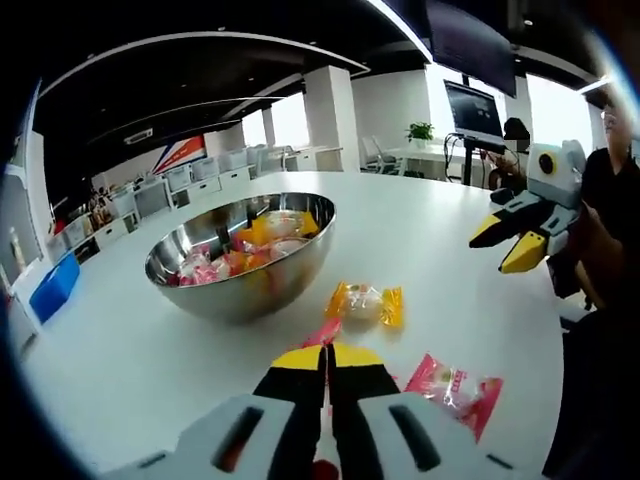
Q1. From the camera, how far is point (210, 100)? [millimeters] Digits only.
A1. 3689

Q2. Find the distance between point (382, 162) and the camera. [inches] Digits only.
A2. 94.8

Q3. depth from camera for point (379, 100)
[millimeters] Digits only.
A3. 3930

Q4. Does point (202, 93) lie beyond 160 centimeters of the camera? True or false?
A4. true

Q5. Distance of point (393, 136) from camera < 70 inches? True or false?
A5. false

